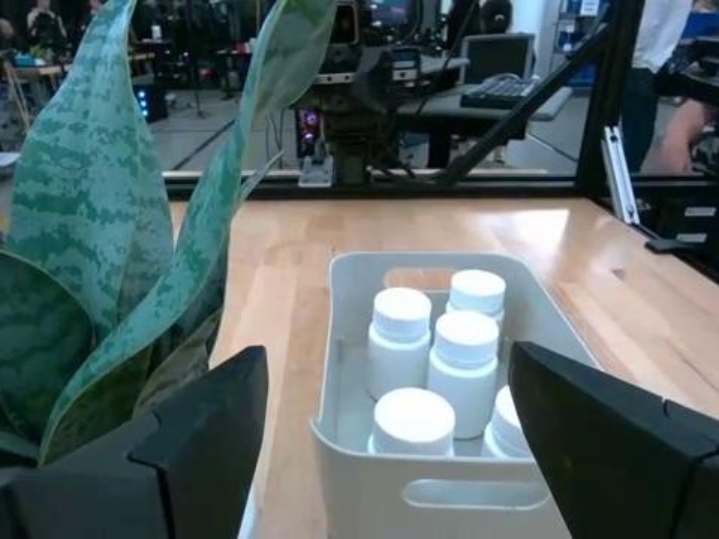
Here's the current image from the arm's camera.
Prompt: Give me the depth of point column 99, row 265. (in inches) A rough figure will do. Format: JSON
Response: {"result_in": 5}

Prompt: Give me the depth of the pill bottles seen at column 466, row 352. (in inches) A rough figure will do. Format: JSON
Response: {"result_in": 11}

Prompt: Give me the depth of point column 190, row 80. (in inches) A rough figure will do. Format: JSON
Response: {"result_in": 155}

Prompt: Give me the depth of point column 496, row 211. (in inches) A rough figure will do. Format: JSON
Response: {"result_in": 26}

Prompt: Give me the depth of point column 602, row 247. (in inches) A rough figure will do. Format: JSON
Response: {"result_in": 22}

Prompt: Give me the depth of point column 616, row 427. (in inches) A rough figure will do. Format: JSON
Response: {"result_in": 3}

